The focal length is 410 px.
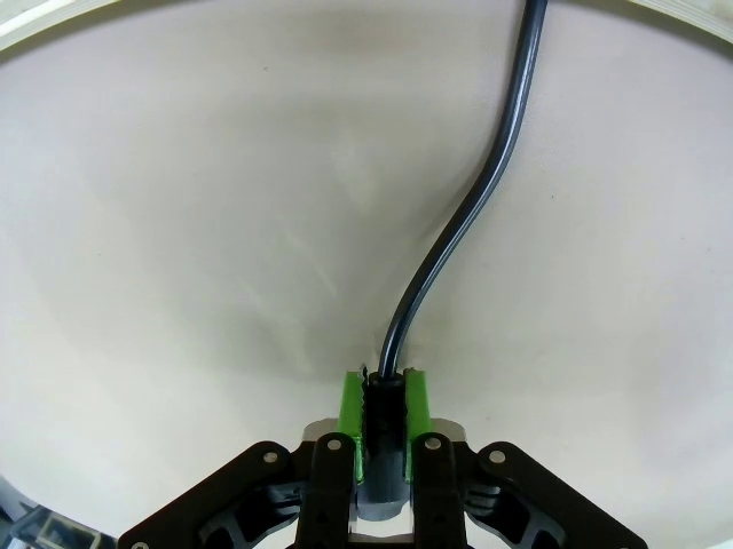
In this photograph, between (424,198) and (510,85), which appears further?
(424,198)

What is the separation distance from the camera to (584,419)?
0.175m

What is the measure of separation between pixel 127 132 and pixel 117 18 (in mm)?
45

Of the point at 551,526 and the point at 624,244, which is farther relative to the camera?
the point at 624,244

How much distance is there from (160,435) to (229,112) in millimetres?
180

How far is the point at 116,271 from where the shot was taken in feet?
0.518

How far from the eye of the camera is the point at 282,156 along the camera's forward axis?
0.131 meters

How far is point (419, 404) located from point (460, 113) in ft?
0.301

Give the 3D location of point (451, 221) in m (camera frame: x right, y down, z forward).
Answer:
(0.028, -0.021, 0.134)

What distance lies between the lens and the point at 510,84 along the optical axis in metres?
0.114

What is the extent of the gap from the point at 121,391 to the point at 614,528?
0.225 meters

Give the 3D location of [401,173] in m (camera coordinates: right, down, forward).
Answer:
(0.011, -0.036, 0.131)

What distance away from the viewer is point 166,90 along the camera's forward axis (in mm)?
122

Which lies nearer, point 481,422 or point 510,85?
point 510,85

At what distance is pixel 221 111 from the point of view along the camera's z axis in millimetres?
125

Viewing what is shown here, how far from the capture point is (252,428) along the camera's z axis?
0.193 metres

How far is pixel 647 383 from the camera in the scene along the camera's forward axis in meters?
0.164
